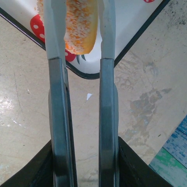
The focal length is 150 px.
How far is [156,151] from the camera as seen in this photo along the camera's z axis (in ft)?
1.565

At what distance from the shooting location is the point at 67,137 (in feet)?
0.243

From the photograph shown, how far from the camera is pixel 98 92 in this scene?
0.267m

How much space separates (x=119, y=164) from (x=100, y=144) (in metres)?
0.014

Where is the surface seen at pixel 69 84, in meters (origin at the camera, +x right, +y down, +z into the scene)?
(-0.037, -0.014, 0.234)

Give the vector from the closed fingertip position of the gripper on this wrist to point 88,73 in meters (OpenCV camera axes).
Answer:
(-0.002, -0.062, 0.129)

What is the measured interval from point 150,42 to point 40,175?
0.891 feet

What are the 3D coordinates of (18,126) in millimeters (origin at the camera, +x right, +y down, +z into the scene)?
(-114, 50, 226)

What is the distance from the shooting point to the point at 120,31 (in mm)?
230

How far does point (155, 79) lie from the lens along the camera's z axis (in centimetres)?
32.2

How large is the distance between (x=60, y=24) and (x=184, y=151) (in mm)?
548

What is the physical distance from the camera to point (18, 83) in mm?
197

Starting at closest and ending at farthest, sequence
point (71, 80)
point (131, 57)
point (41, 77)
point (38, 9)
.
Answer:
point (38, 9)
point (41, 77)
point (71, 80)
point (131, 57)

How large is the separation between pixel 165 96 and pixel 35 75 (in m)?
0.298

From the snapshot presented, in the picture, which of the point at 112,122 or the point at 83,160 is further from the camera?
the point at 83,160

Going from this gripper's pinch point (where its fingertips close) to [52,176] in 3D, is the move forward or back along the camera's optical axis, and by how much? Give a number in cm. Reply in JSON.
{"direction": "back", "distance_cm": 1.9}

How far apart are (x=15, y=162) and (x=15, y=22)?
0.225 metres

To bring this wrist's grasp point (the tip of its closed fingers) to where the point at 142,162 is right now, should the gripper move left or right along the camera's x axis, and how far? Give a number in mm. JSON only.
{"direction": "right", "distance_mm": 25}

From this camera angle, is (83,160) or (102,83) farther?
(83,160)

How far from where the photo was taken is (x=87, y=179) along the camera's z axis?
1.243ft

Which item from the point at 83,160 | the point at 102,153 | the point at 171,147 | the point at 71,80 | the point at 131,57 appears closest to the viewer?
the point at 102,153

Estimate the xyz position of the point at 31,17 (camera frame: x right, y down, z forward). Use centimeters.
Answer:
(-7.1, -8.6, 16.6)

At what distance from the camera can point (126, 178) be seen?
0.223ft

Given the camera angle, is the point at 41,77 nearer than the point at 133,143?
Yes

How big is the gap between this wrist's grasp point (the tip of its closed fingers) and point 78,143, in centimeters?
22.1

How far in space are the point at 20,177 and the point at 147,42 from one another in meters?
0.273

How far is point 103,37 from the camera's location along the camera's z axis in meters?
0.082
